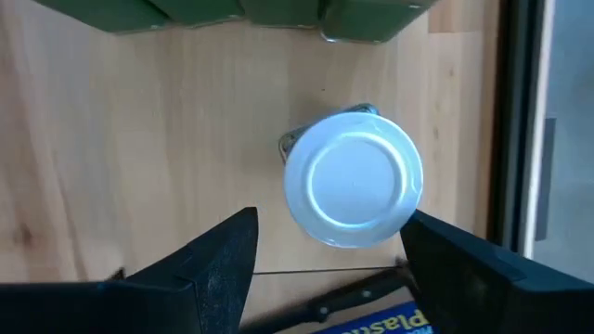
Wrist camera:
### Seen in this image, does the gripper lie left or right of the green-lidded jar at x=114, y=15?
right

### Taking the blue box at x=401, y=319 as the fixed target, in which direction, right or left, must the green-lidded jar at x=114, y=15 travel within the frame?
right

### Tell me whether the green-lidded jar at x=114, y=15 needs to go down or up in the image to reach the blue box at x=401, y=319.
down

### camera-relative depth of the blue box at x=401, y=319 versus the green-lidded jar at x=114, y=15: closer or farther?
farther

